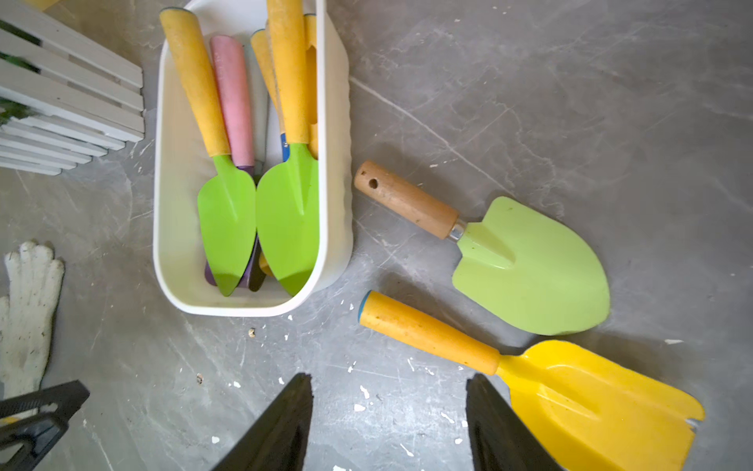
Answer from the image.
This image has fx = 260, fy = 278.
> Does the yellow shovel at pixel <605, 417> appear to the left or to the right of the white glossy rounded storage box at pixel <184, 167> in the frame?
Options: left | right
right
> Can you tell me if the white glossy rounded storage box at pixel <184, 167> is right or left of the pale green trowel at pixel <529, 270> in this shot?
Options: right | left
left
> Where the wooden handle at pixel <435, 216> is the reference, is the yellow shovel right or left of it in the photo?
Options: right | left
right
> With respect to the picture, does the yellow shovel head down or up to reach the white glossy rounded storage box at pixel <184, 167>?
Options: up | down
up
> If the yellow shovel were pushed to the white glossy rounded storage box at pixel <184, 167>, would it move closer to the viewer or farther from the viewer?
Options: farther | closer
farther
